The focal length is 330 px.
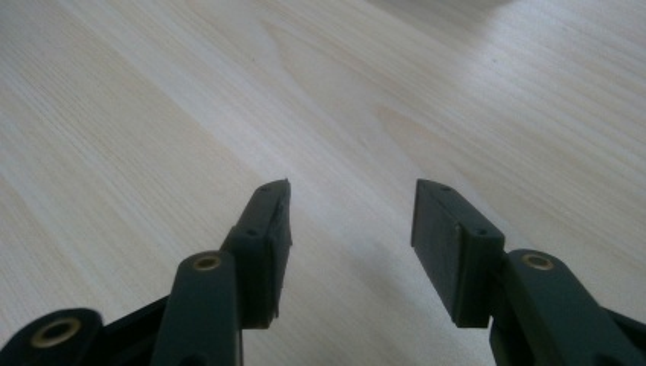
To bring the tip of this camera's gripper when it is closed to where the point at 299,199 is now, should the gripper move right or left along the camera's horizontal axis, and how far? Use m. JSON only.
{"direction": "left", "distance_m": 0.019}

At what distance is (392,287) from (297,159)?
2.79 inches

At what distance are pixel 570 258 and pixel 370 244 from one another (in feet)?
0.27

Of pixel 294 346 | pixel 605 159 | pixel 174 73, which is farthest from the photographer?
pixel 174 73

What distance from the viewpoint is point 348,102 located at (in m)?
0.17

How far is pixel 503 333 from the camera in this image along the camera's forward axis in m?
0.07

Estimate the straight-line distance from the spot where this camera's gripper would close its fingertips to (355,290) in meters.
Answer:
0.04

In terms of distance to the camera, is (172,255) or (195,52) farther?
(195,52)

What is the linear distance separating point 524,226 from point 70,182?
8.21 inches

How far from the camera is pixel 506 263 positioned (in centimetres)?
6.9

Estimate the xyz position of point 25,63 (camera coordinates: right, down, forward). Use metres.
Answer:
(-0.168, -0.068, 0.186)

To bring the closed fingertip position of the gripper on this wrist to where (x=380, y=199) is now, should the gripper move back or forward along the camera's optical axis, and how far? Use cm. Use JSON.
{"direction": "forward", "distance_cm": 3.6}

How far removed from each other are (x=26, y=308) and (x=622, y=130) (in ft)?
0.91

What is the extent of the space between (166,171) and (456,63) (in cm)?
15.7

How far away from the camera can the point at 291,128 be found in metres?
0.16

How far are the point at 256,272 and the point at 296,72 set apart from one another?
0.13m

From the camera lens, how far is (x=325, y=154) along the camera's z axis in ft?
0.52

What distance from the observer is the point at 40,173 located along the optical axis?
159mm

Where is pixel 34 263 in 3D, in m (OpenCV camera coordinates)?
(-0.126, 0.035, 0.143)

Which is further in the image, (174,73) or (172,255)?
(174,73)

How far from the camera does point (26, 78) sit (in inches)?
7.16

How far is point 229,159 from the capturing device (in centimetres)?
15.9

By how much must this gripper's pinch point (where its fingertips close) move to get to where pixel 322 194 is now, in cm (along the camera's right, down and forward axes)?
(-0.9, -0.1, 3.8)

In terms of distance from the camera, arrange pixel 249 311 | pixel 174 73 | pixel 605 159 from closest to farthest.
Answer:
pixel 249 311
pixel 605 159
pixel 174 73

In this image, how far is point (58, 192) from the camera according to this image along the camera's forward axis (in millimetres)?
155

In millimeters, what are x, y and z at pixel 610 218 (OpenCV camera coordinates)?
(123, 15, 140)

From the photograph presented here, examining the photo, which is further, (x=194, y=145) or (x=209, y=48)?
(x=209, y=48)
